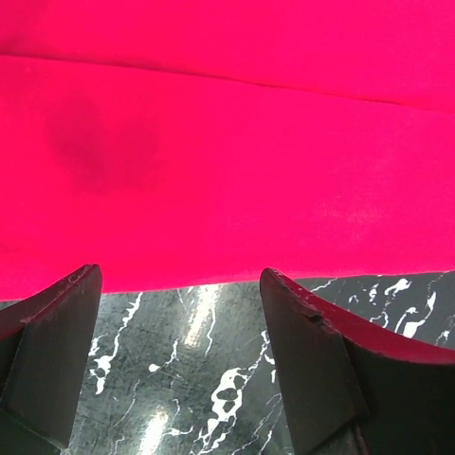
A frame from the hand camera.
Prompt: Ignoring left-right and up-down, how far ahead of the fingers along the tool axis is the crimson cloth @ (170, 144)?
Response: About 0.068 meters

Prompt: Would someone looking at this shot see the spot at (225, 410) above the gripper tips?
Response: No

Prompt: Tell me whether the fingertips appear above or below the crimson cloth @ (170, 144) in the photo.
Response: Below

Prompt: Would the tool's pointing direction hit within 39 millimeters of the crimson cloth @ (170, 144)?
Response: Yes

